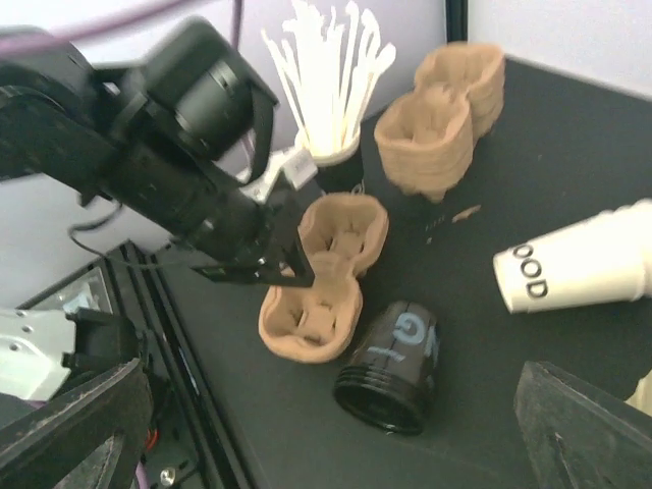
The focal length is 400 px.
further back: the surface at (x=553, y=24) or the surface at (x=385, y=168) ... The surface at (x=553, y=24).
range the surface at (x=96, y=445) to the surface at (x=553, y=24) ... 78.6 centimetres.
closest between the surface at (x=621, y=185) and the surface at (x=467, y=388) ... The surface at (x=467, y=388).
